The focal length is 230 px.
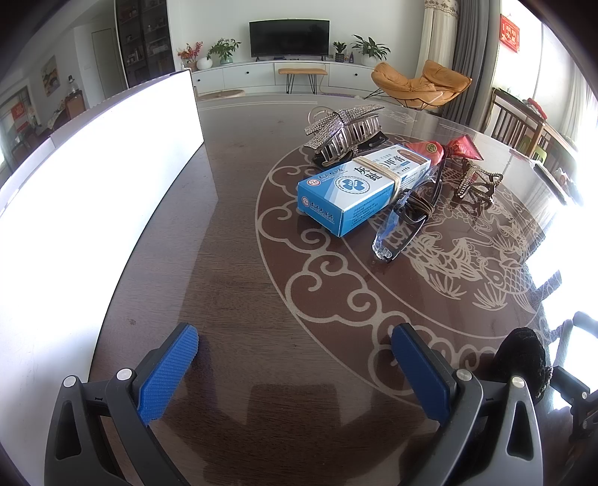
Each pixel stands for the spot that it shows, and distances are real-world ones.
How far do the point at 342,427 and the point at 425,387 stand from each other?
0.04 m

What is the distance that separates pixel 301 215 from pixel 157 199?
0.13 meters

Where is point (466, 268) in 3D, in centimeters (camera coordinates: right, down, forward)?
(13.0, 0.7, 13.8)

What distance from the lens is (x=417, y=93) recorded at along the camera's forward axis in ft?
4.00

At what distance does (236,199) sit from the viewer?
0.18 m

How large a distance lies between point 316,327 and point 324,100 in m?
0.42

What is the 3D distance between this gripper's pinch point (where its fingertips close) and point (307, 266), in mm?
33

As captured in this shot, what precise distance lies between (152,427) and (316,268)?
136mm

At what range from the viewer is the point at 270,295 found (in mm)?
129

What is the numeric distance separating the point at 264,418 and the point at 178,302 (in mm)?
82

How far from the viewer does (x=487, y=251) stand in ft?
0.49

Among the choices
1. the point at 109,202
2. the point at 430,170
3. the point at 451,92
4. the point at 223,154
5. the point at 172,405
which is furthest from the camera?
the point at 451,92

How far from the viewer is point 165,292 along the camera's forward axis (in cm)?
12.9

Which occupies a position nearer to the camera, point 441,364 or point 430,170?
point 441,364

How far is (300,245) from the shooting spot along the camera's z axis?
0.15 m

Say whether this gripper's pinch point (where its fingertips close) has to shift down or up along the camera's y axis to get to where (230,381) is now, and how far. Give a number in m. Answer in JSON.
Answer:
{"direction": "down", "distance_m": 0.026}

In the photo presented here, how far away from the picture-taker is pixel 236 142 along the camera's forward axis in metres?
0.24

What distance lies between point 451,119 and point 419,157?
2637 millimetres

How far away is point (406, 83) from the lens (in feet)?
4.52

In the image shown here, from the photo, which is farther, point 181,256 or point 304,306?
point 181,256

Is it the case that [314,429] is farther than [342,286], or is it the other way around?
[342,286]

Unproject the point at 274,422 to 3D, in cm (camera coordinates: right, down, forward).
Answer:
(-0.9, 7.7, 8.8)

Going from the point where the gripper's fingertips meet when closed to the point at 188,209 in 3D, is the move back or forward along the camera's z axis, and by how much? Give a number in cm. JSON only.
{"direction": "forward", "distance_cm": 4.2}

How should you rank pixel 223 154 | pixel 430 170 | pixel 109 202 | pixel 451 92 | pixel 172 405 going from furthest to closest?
pixel 451 92 → pixel 223 154 → pixel 430 170 → pixel 109 202 → pixel 172 405

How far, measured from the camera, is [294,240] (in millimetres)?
153

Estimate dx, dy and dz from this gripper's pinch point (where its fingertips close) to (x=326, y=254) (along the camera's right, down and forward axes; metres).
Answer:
(0.021, -0.038, 0.016)

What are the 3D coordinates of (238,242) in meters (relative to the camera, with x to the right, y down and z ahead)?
(-0.037, -0.011, 0.152)
